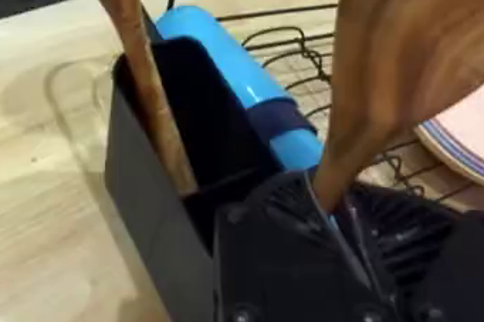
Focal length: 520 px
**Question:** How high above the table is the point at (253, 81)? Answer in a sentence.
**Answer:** Its height is 8.9 cm.

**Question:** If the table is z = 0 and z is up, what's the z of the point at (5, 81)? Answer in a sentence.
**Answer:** It's 0.0 cm up.

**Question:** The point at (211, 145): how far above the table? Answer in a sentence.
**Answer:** It's 8.8 cm up.

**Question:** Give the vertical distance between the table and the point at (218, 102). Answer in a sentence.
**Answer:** Its height is 11.3 cm.

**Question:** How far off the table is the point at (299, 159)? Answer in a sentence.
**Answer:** It's 9.2 cm up.

